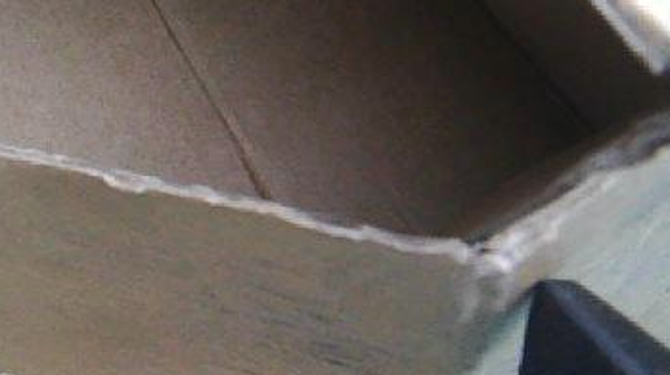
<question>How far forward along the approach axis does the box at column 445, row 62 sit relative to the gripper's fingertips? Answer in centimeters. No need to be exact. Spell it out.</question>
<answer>Nineteen centimetres.</answer>
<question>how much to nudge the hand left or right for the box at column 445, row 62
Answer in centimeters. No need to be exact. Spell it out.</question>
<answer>Seven centimetres to the right.</answer>
